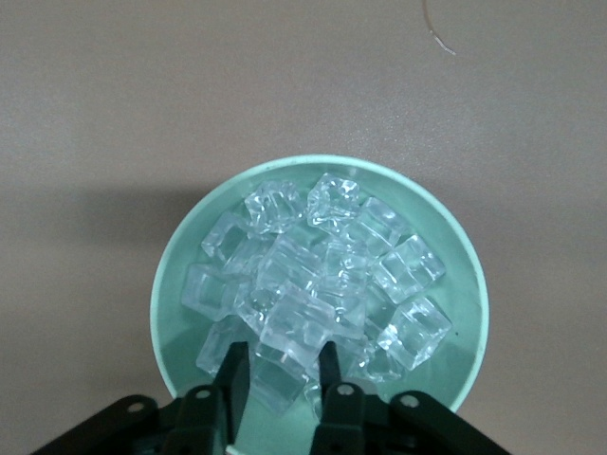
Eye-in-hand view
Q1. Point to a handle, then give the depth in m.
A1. No handle in view

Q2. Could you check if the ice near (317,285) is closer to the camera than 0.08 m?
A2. No

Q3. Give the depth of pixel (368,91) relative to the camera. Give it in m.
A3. About 0.184 m

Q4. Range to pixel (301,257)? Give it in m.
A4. About 0.164 m

